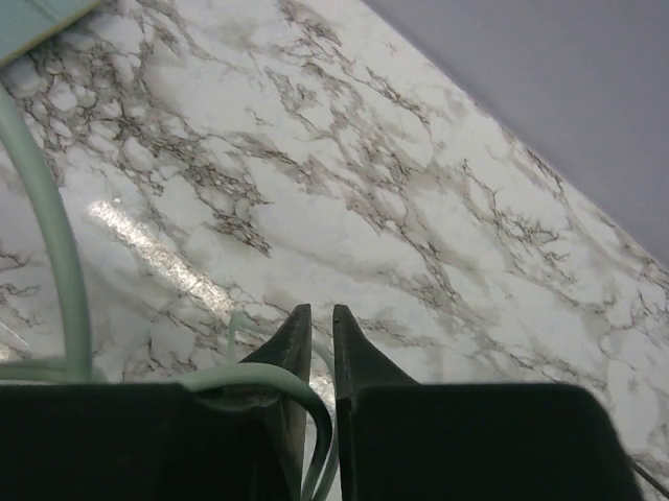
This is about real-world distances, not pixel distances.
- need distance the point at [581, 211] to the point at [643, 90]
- Approximately 16.2 centimeters.
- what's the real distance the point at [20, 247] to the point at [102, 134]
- Approximately 13.2 centimeters.
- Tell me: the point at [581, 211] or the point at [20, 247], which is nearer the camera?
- The point at [20, 247].
